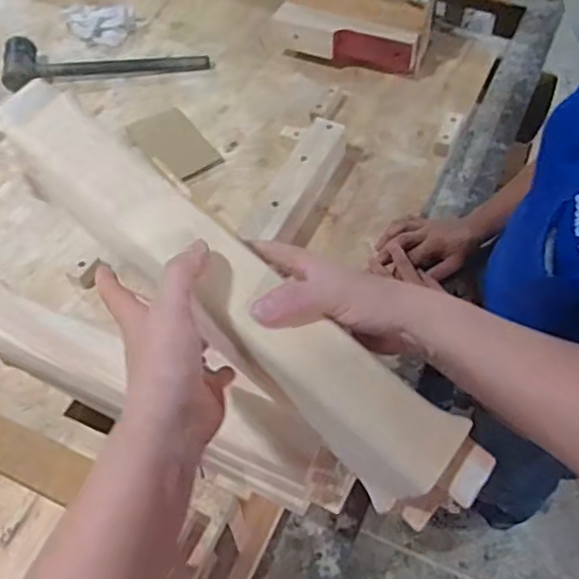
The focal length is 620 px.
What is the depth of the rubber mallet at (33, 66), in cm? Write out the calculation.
Edges: (1, 80), (208, 57)
Real span ≈ 34.9 cm
Apparent span = √((208 - 1)² + (80 - 57)²) = 208 px
Depth = focal length · real span / apparent span = 620 · 34.9 / 208 = 104.0 cm
